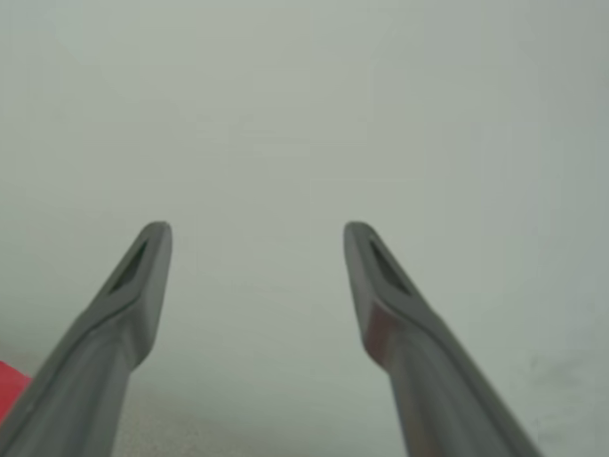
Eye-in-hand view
Operator: What's the distance from my viewpoint to pixel 340,196?
Robot: Approx. 22.9 inches.
Operator: does pixel 588,257 exceed 30 inches in distance from the camera
Answer yes or no.
Robot: No.
Operator: what is distance between pixel 588,257 and pixel 580,421
Robot: Approx. 8.7 inches.
Operator: Distance of pixel 387,39 from the lens?
Robot: Approx. 21.7 inches.
Operator: i need the depth for pixel 399,92
Robot: Approx. 22.1 inches.
Operator: distance camera pixel 312,38
Robot: Approx. 21.9 inches.
